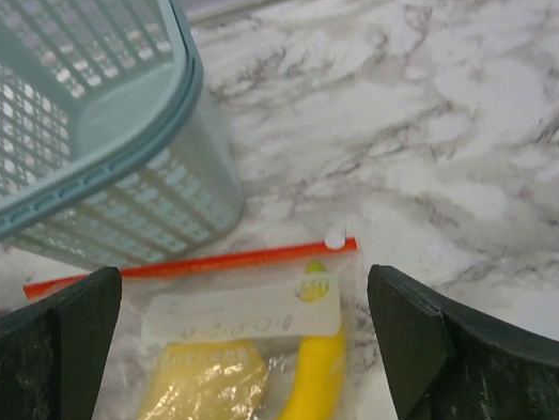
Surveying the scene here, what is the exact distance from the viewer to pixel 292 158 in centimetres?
39.1

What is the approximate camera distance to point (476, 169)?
34.5 cm

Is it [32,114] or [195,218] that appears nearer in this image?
[195,218]

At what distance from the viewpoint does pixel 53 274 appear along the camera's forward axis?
0.401 meters

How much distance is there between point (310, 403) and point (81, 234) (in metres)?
0.182

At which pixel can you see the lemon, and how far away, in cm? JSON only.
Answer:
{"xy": [202, 391], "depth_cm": 25.5}

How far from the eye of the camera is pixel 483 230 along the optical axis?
323 millimetres

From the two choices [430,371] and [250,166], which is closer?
[430,371]

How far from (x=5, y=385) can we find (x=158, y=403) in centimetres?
20.1

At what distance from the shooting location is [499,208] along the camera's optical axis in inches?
12.87

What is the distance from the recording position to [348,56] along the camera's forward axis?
42.7 centimetres

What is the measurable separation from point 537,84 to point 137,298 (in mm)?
390

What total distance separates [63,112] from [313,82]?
0.280 metres

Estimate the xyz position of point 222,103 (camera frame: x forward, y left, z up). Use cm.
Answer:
(44.1, 5.9, 11.1)

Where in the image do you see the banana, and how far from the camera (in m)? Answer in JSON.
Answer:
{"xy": [309, 402], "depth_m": 0.260}

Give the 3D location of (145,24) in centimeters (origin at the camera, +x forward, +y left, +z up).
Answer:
(43.5, 13.9, 19.3)

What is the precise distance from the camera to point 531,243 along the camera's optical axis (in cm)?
31.1

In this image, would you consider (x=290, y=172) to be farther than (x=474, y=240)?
Yes

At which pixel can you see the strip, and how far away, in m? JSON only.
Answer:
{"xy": [197, 265], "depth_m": 0.340}

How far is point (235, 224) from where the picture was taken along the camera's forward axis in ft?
1.233
